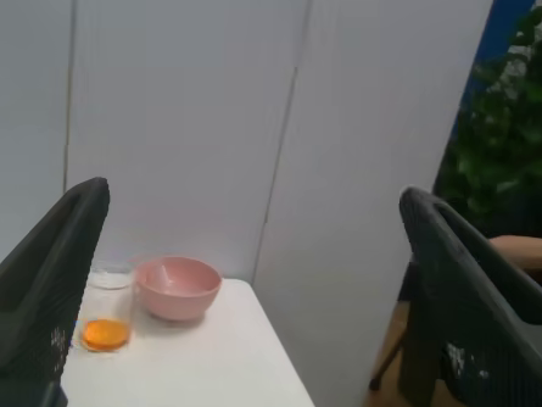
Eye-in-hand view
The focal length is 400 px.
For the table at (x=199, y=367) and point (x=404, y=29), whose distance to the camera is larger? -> point (x=404, y=29)
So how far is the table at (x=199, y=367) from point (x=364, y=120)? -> 575 millimeters
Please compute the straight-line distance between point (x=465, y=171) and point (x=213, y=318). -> 1342 millimeters
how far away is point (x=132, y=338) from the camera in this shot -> 586 millimeters
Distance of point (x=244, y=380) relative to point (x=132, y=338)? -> 184 millimeters
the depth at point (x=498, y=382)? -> 81 millimeters
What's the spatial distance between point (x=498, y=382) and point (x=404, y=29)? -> 838 millimeters
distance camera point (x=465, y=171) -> 1664 millimeters
